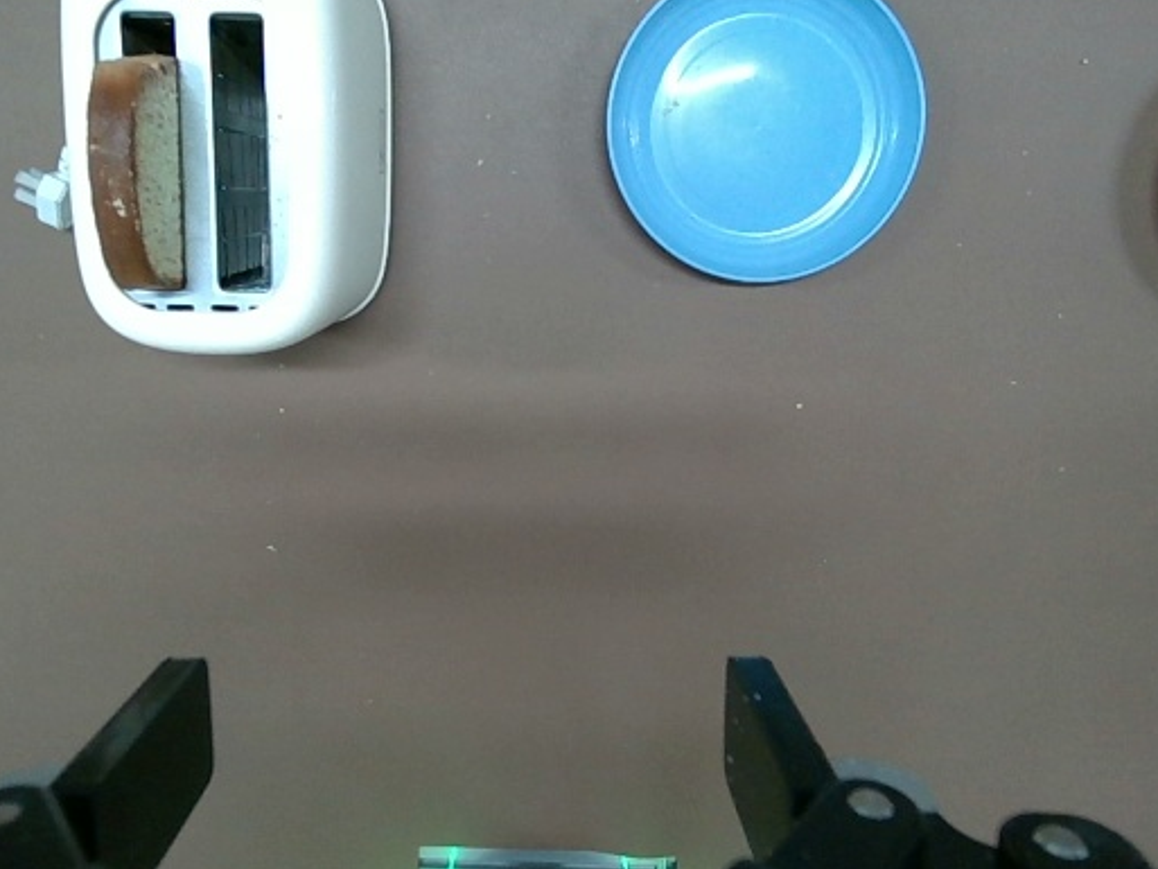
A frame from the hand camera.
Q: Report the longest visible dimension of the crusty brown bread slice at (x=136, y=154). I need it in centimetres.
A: 9.8 cm
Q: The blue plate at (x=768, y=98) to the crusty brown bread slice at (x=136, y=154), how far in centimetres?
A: 37.7 cm
